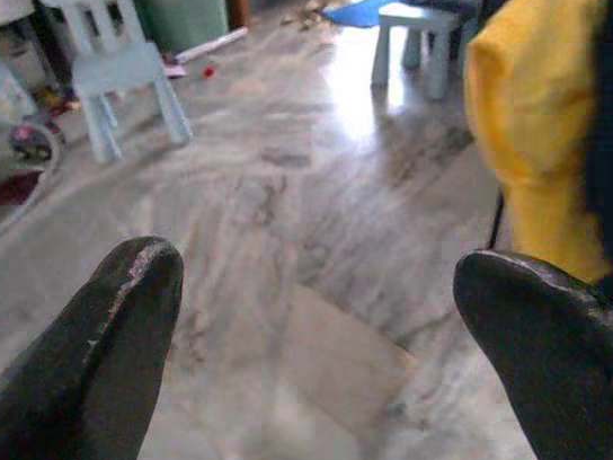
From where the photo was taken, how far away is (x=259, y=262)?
110.2cm

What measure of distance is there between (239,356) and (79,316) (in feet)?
2.89

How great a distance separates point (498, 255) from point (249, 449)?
0.79m

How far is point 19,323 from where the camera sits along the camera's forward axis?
1.00 m

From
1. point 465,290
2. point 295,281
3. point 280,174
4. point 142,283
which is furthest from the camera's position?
point 280,174

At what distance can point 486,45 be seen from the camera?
30.7 cm

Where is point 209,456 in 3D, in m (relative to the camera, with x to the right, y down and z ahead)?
(-0.166, 0.386, 0.776)

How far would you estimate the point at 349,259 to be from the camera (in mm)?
1089

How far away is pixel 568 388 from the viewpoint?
0.231 ft

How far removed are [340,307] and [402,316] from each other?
0.428 ft

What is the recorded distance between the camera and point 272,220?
3.977ft

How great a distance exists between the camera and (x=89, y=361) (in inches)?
2.40

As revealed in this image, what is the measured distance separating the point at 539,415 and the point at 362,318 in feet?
2.96

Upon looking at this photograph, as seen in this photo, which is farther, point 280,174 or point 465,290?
point 280,174

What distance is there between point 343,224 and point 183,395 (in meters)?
0.56

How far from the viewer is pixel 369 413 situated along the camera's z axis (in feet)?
2.68

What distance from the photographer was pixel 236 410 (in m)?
0.83

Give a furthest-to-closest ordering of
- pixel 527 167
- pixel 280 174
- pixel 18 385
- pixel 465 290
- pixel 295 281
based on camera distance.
pixel 280 174
pixel 295 281
pixel 527 167
pixel 465 290
pixel 18 385

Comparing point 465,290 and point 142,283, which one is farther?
point 465,290

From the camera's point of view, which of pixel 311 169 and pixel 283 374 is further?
pixel 311 169

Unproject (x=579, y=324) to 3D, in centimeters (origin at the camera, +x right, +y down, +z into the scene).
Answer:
(4.1, 1.4, 6.9)

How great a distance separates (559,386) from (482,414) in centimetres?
83.7

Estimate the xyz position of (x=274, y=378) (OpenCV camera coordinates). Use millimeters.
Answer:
(-61, 282, 871)
